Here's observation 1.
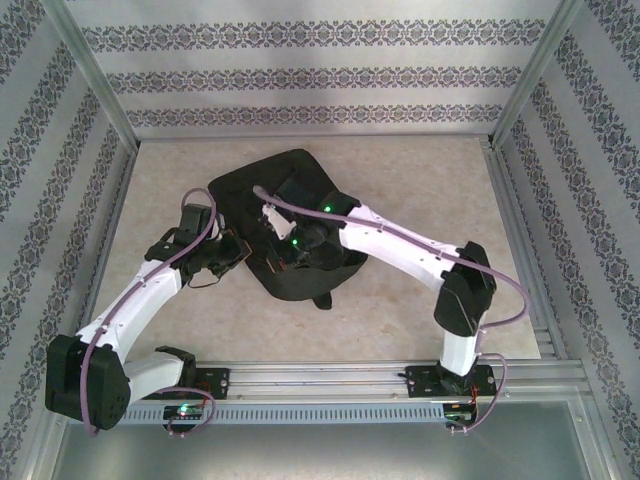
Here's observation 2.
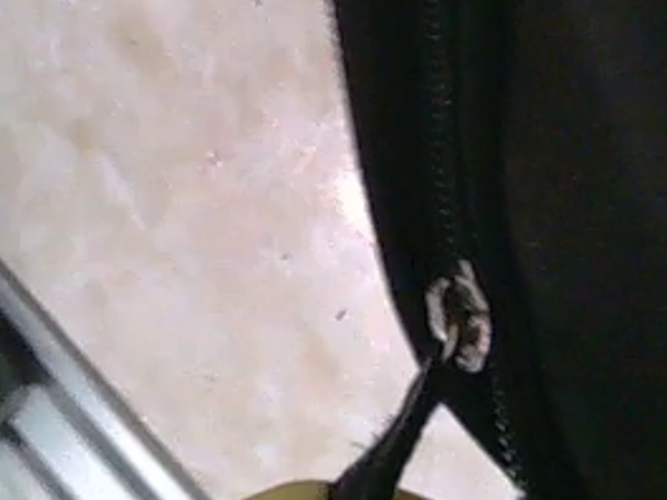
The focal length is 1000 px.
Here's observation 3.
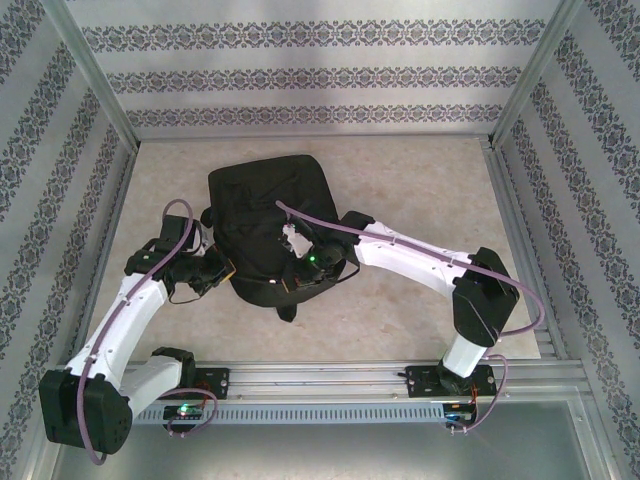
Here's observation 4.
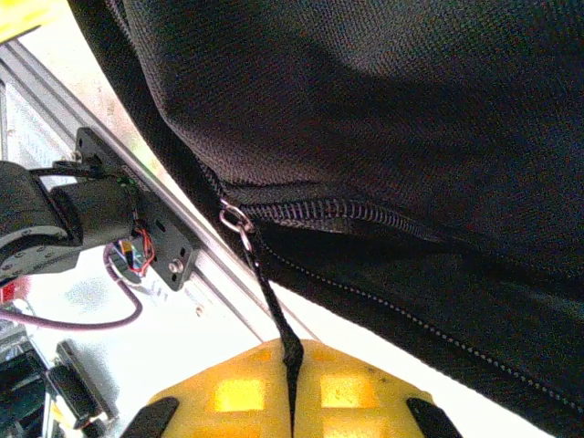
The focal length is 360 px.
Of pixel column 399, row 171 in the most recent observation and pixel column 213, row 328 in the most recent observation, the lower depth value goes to pixel column 399, row 171 in the most recent observation.
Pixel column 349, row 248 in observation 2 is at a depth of 11 inches.
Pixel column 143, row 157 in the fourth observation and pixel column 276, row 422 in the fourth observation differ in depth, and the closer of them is pixel column 276, row 422 in the fourth observation.
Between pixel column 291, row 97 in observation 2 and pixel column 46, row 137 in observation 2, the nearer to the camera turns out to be pixel column 291, row 97 in observation 2.
